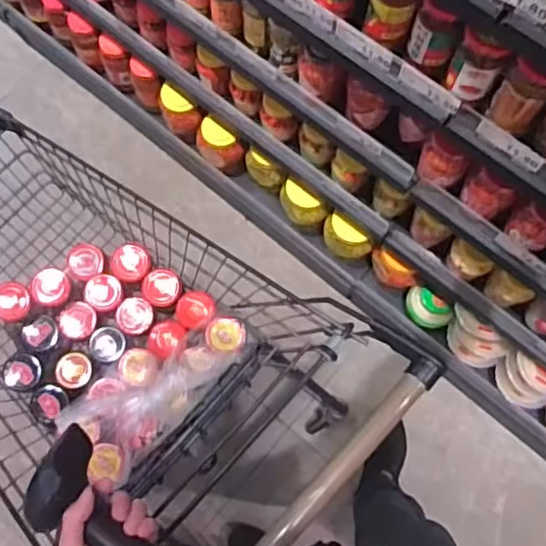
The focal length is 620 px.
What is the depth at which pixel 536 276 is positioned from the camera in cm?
97.8

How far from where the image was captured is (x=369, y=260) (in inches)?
54.86

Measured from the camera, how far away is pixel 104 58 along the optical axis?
148.3 centimetres

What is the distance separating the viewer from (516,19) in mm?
636

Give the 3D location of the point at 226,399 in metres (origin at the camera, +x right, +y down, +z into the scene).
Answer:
(-0.065, 0.175, 0.844)

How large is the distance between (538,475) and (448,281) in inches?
21.20

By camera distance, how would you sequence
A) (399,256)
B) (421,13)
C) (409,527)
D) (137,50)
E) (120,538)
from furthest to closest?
(137,50) → (399,256) → (409,527) → (421,13) → (120,538)

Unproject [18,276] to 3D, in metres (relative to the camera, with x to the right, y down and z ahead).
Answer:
(-0.472, 0.007, 1.120)

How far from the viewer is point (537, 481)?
1.386 m

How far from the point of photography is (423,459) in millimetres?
1425

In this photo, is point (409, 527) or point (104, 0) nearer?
point (409, 527)

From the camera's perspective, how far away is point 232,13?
3.390 ft

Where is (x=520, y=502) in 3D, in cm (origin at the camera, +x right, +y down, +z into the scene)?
(54.5, 50.8, 137.9)

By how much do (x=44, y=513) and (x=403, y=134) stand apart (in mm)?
772

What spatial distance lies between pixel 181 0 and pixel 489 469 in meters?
1.177

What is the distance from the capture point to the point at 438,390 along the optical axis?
1.475 m

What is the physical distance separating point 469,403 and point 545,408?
0.209 m

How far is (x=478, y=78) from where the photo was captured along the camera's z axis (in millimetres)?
768

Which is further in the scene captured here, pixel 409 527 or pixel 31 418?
pixel 31 418

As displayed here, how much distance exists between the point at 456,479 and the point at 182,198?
99.9 centimetres

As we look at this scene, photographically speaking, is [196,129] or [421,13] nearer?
[421,13]

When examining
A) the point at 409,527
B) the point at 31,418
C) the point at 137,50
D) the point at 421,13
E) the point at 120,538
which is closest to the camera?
the point at 120,538

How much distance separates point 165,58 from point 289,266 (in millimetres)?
564
